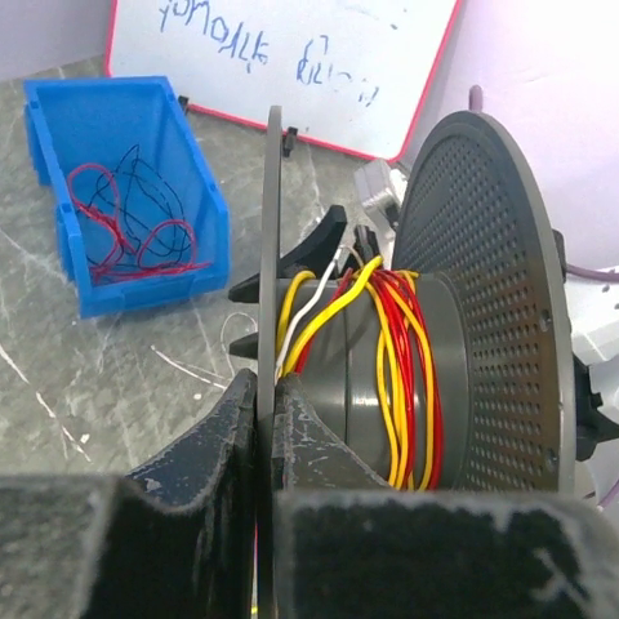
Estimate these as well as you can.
Q: Estimate the distance between the camera and the blue plastic bin at [105, 121]. Reply in plain English.
A: Looking through the camera, the blue plastic bin at [105, 121] is about 62.7 cm away.
Q: What is the true length of the blue plastic bin at [105, 121], not its size in pixels? Reply in plain English.
A: Lengthwise, the blue plastic bin at [105, 121] comes in at around 25.3 cm.
Q: the blue plastic bin at [105, 121] how wide
Reply in plain English.
A: The blue plastic bin at [105, 121] is approximately 15.6 cm in width.
